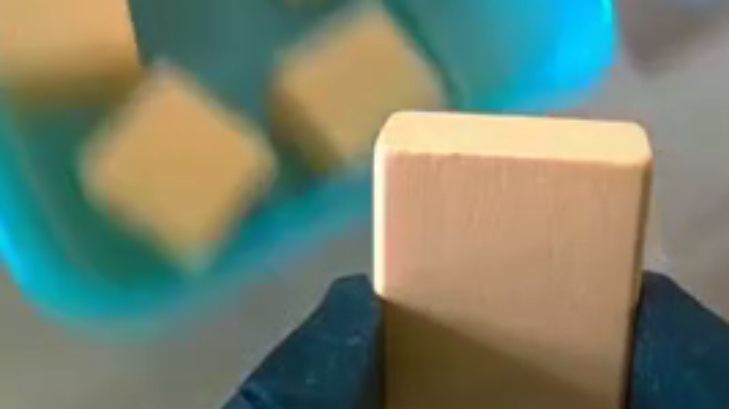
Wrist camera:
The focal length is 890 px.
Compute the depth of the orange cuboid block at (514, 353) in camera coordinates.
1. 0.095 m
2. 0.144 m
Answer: 1
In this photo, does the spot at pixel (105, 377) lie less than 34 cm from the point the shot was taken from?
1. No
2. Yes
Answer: 2
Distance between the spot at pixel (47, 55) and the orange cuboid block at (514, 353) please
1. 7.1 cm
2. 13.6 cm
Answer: 2
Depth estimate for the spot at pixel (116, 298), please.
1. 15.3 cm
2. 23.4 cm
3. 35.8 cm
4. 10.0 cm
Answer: 1
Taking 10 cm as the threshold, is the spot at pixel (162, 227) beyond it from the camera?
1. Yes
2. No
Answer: 1
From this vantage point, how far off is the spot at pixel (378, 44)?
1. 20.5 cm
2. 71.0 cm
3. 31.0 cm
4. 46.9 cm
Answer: 1
